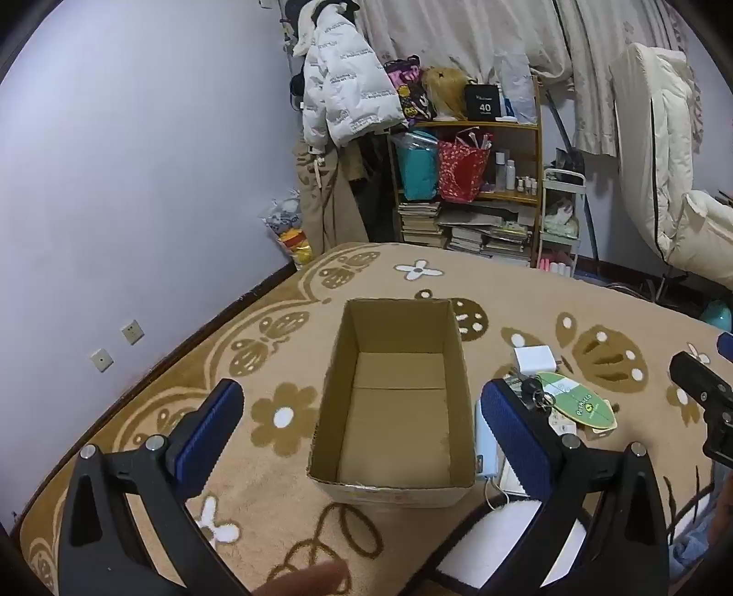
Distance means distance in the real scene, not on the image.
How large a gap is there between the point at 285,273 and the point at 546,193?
4.580 ft

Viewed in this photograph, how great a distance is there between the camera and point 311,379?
1.382ft

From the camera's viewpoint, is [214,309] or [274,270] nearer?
[214,309]

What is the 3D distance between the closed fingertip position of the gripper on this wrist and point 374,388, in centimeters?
27.5

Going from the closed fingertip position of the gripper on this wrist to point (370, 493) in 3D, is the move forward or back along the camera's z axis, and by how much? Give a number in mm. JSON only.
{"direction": "forward", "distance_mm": 70}

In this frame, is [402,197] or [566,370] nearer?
[566,370]

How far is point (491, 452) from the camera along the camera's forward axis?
10.62 inches

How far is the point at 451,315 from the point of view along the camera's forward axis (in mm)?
348

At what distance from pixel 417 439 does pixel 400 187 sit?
1.168m

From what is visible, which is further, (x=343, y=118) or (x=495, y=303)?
(x=343, y=118)

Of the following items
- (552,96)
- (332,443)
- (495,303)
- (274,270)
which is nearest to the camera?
(332,443)

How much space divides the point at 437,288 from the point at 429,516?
42.5 centimetres

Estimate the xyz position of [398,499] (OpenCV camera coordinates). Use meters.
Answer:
(0.033, 0.185, 0.213)

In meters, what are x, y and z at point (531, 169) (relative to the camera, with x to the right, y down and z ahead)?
(0.781, -0.600, 1.035)

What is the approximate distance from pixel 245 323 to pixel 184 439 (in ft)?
1.821

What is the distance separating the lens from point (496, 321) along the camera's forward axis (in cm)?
46.0

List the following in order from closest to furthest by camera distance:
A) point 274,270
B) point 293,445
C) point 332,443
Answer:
point 332,443
point 293,445
point 274,270

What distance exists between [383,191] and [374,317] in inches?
44.58

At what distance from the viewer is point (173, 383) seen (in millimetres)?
451

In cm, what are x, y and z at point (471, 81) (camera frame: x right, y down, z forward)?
(47.6, -95.3, 89.9)

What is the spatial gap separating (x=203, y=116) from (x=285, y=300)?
40.56 inches

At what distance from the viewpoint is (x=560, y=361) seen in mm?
351

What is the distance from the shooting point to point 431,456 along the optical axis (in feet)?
0.969

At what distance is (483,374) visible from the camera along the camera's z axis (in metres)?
0.381

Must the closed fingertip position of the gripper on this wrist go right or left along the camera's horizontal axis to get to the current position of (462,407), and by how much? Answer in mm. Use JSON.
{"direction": "right", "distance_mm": 103}

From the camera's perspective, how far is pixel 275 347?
0.498 metres

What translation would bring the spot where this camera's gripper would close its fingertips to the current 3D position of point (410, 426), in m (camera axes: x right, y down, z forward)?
(0.062, 0.127, 0.203)
